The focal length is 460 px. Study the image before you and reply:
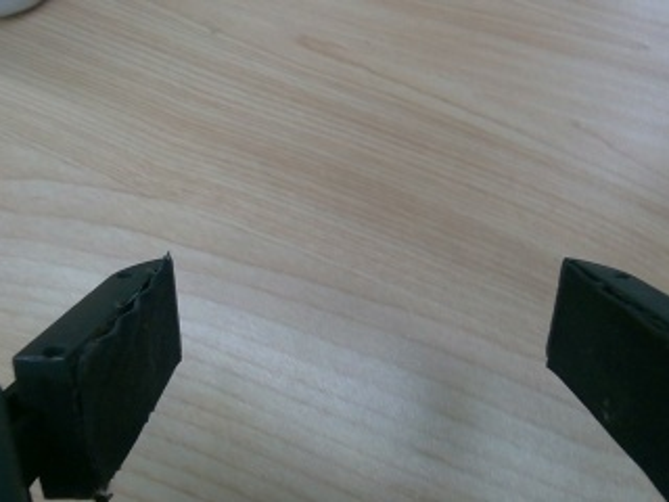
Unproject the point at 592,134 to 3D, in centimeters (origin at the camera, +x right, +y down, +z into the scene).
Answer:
(10.0, -4.5, 17.7)

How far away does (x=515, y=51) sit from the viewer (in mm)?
195

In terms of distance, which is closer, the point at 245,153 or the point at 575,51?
the point at 245,153

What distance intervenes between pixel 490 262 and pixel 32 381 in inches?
5.11

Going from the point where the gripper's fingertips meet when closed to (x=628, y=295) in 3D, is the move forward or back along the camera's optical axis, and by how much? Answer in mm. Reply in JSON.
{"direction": "back", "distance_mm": 35}

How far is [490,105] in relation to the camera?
18.0cm

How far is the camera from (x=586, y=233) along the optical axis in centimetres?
15.8

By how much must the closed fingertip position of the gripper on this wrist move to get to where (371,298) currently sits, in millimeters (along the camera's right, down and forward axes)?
(5, 8, 30)

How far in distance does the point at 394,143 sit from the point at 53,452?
14.1 cm

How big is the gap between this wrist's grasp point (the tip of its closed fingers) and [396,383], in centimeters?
3.9

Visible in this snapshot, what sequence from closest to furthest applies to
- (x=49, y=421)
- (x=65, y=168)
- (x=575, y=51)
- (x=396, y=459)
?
1. (x=49, y=421)
2. (x=396, y=459)
3. (x=65, y=168)
4. (x=575, y=51)

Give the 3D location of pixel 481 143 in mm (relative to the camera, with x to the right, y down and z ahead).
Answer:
(55, -41, 172)

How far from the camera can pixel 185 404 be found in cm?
12.6

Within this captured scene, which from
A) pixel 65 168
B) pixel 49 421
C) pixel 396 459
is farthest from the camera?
pixel 65 168

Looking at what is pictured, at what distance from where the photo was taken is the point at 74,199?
15.2 centimetres

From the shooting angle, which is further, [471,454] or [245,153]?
[245,153]

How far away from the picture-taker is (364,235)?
0.152 m

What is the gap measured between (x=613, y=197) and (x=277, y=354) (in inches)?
5.16

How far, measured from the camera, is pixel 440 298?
0.473 ft

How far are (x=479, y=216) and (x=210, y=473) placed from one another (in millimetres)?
116

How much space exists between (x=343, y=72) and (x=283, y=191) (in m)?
0.062

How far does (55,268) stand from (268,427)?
84mm

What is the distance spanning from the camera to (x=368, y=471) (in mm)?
121

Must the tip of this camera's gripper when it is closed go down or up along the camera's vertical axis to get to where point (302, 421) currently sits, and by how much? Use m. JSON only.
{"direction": "down", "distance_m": 0.041}

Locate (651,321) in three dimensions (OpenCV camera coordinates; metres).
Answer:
(0.050, 0.011, 0.072)

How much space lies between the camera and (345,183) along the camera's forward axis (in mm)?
161
